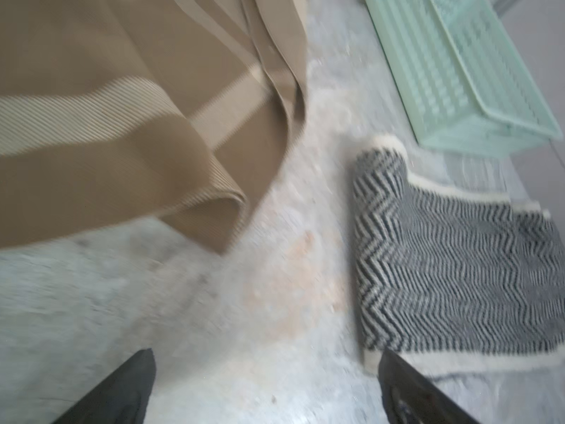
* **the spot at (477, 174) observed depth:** 394 mm
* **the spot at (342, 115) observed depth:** 297 mm
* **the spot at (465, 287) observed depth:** 286 mm
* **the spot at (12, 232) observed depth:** 128 mm
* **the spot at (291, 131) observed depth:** 235 mm
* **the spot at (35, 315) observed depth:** 121 mm
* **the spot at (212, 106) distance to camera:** 215 mm
